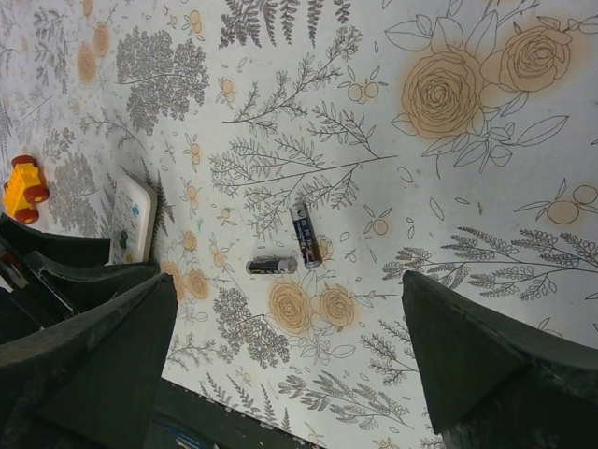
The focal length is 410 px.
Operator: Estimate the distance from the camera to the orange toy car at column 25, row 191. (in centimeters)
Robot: Approximately 51.7 cm.
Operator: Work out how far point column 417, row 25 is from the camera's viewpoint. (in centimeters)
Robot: It's roughly 20.0 cm from the lens.
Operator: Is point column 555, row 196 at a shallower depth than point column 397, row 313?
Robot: Yes
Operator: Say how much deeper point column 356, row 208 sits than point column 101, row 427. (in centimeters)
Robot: Close to 15.3 cm.
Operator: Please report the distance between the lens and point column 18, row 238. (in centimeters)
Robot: Roughly 32.8 cm.
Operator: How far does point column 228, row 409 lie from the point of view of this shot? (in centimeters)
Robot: Approximately 36.4 cm.
